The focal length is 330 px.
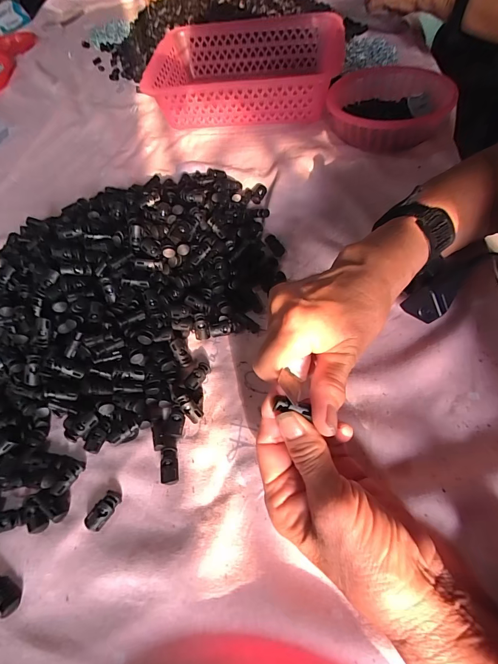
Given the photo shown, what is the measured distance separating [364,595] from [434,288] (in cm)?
22.9

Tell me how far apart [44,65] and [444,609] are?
1119 millimetres

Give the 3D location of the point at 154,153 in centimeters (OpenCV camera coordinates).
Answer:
(-14.9, -28.2, 51.7)

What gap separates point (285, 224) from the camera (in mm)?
399

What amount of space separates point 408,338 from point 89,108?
0.709m

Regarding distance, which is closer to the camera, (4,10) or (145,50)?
(145,50)

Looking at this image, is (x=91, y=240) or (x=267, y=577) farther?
(x=91, y=240)

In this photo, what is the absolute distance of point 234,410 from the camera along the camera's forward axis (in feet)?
0.931

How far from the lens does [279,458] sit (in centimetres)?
21.2

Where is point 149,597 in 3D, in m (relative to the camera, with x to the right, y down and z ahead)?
(-0.066, 0.175, 0.215)

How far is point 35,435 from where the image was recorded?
28.2 centimetres

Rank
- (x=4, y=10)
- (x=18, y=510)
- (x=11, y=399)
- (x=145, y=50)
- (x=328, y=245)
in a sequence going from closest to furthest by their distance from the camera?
(x=18, y=510)
(x=11, y=399)
(x=328, y=245)
(x=145, y=50)
(x=4, y=10)

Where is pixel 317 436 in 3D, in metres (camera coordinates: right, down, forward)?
(0.042, 0.064, 0.200)

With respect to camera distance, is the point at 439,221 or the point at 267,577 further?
the point at 439,221

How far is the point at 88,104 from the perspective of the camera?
0.639 meters

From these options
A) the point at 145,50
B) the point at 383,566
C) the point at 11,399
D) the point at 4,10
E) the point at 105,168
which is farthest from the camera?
the point at 4,10

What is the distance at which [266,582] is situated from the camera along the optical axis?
0.216 metres

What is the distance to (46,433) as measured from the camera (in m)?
0.288

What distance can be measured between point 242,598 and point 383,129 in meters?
0.512

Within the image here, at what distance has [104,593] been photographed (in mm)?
221

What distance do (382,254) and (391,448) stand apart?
0.494 feet

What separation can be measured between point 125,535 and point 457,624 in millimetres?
208

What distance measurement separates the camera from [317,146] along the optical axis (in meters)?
0.479
